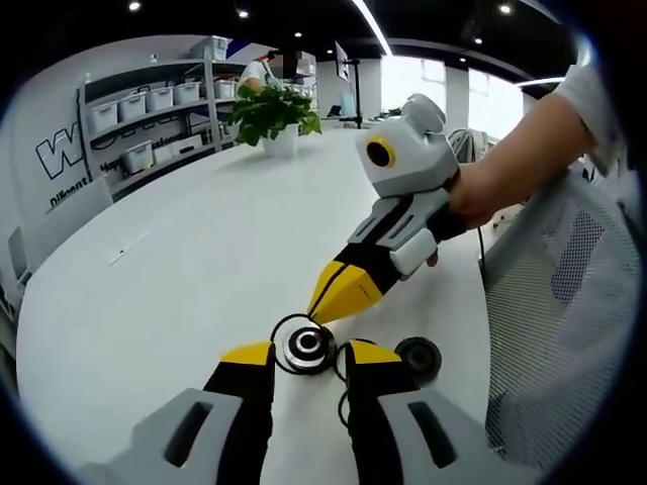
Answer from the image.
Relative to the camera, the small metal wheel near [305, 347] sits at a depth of 15 centimeters.
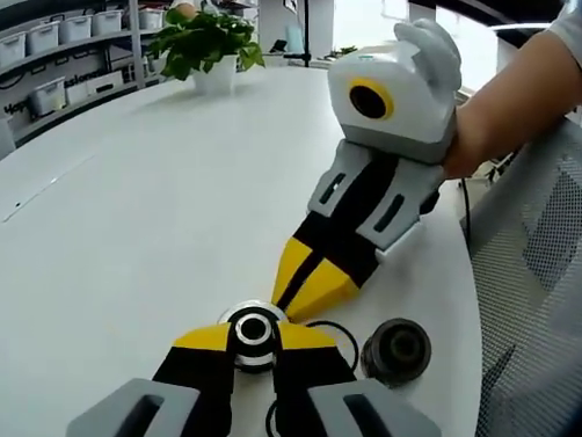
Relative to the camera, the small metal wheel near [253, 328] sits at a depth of 12 centimeters.
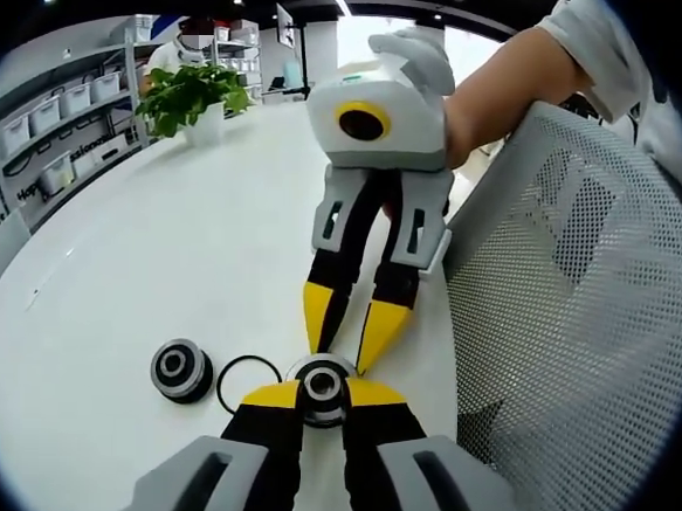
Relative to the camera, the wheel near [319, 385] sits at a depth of 13 centimeters.
